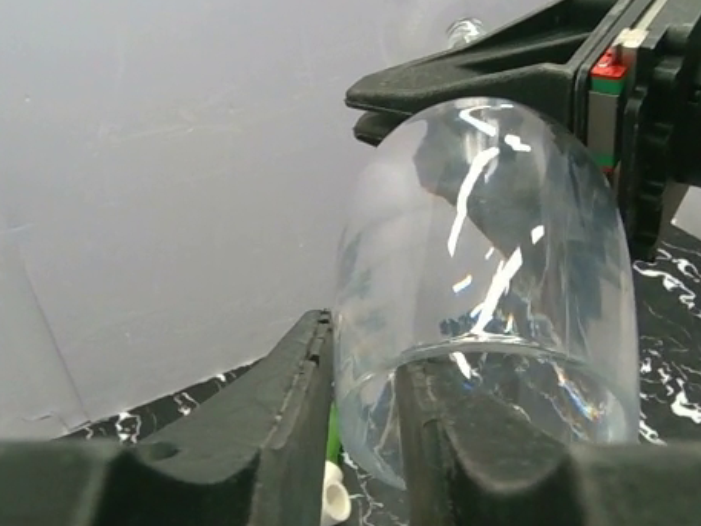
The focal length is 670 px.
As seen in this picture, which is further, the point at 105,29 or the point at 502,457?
the point at 105,29

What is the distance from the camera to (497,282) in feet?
0.432

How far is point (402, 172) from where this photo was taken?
0.161 m

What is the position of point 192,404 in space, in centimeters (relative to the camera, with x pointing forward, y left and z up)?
(69.8, 16.4, -14.7)

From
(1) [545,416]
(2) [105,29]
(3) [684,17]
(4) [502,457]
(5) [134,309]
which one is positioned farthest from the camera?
(5) [134,309]

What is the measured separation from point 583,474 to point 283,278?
2.243 feet

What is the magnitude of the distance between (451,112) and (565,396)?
0.079m

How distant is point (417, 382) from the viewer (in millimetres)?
102

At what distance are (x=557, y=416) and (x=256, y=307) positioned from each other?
0.605 meters

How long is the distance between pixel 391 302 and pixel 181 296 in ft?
1.839

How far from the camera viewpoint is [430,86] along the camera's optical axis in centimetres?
20.4

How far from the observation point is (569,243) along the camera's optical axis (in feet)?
0.461

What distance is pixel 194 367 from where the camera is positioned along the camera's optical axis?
0.715m

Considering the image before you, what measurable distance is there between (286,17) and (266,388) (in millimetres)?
539

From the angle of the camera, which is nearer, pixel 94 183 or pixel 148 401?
pixel 94 183

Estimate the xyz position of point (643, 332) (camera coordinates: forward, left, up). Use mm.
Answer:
(719, -323, -76)

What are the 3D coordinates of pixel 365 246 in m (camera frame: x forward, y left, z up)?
(0.154, -0.004, 0.004)

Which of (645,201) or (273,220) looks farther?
(273,220)

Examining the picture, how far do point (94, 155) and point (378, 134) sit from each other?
16.39 inches

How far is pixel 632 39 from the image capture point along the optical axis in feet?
0.521

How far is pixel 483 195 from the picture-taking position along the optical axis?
14.6 centimetres

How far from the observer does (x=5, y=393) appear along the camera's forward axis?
2.088 feet

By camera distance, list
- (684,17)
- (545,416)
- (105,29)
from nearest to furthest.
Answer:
(545,416)
(684,17)
(105,29)
